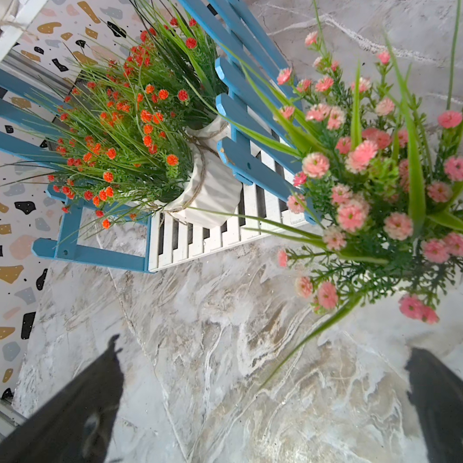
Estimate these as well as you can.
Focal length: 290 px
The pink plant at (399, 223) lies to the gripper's right.
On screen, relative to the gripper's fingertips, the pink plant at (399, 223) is higher.
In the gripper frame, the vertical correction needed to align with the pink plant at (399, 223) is 0.025 m up.
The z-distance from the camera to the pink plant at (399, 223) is 0.122 m.
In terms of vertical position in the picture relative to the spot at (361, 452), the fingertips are further up.
